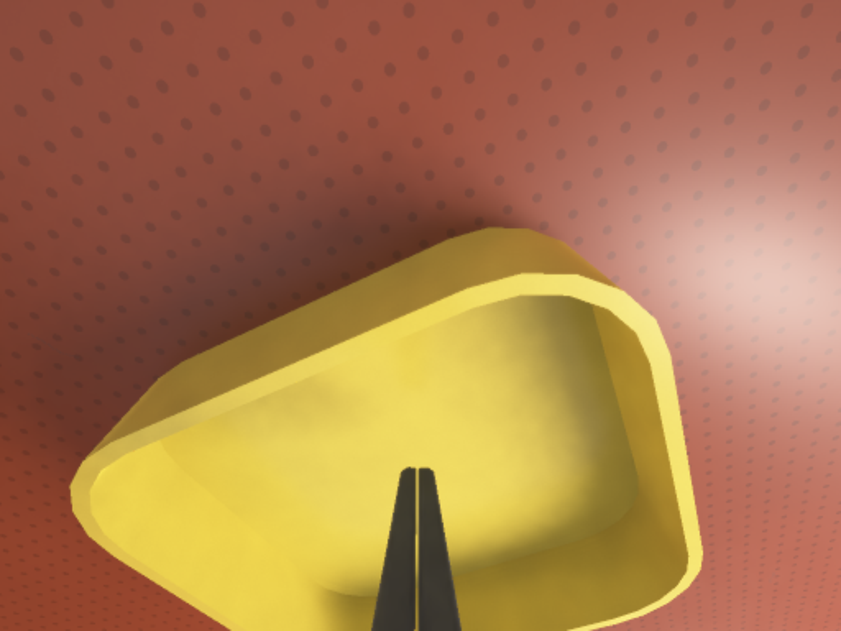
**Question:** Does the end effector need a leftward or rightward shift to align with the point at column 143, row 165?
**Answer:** Left.

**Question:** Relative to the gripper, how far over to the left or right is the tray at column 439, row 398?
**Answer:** 0.009 metres right.

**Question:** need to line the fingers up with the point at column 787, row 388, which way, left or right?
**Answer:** Right.

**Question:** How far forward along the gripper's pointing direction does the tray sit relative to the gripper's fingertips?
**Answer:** 0.024 metres.

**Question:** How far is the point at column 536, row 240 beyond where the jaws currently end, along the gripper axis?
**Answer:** 0.013 metres.

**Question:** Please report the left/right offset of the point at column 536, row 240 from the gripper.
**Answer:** 0.034 metres right.

